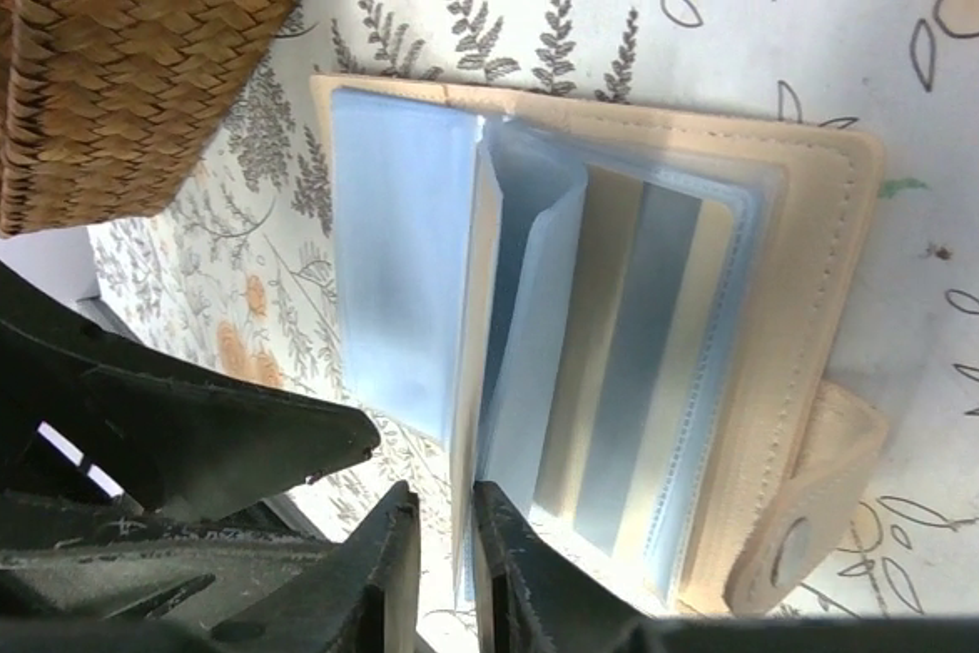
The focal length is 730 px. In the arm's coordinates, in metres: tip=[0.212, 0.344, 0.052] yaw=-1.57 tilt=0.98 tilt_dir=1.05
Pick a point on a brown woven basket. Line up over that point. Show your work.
Brown woven basket: pixel (91, 82)
Going straight down, the gripper lands at: (585, 437)
Error right in the picture ≈ -0.163 m
Error up in the picture ≈ 0.076 m
Picture right, in the arm's axes = (cos(yaw), sin(yaw)) = (cos(-1.57), sin(-1.57)) = (0.001, -1.000)
Picture up, in the arm's axes = (-sin(yaw), cos(yaw)) = (1.000, 0.001)
Move = error right × picture right + error up × picture up = -0.163 × (0.001, -1.000) + 0.076 × (1.000, 0.001) = (0.076, 0.163) m
Target = tip + move = (0.212, 0.344) + (0.076, 0.163) = (0.288, 0.507) m
Length of the move = √(0.076² + 0.163²) = 0.180 m
Already lined up (within 0.02 m)? 0.180 ≥ 0.02, so no
